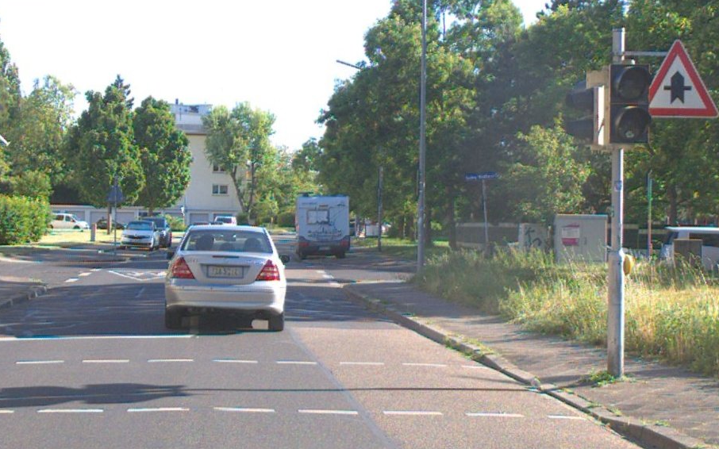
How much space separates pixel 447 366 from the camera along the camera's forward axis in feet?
47.3

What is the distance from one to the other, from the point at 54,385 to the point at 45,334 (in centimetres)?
569

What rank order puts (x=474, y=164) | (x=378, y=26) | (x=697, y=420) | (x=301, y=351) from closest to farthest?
(x=697, y=420)
(x=301, y=351)
(x=474, y=164)
(x=378, y=26)

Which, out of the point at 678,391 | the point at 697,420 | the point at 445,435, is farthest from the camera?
the point at 678,391

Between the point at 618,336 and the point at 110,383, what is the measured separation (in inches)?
265

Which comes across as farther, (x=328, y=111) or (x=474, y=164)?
(x=328, y=111)

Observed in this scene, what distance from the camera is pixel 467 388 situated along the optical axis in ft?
40.7

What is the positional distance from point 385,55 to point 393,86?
1799 millimetres

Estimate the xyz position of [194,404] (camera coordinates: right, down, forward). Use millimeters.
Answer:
(-1373, 1429, 10590)

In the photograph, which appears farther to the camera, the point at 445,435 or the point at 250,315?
the point at 250,315

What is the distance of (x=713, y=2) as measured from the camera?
29622 mm

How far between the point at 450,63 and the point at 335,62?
10959 mm

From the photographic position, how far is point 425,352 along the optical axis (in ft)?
52.0

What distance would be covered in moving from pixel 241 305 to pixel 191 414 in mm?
6564

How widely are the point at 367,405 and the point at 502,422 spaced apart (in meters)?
1.30

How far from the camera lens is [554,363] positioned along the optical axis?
1453 cm

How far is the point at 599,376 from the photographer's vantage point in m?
12.9

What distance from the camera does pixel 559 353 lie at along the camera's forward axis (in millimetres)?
15207

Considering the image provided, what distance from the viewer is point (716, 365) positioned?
521 inches

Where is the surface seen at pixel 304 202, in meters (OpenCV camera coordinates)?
(-2.39, -0.89, 55.15)

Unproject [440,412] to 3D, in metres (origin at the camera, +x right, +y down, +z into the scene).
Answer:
(0.67, 1.49, 10.75)

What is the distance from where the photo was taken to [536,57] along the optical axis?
4672cm

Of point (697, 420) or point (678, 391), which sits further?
point (678, 391)
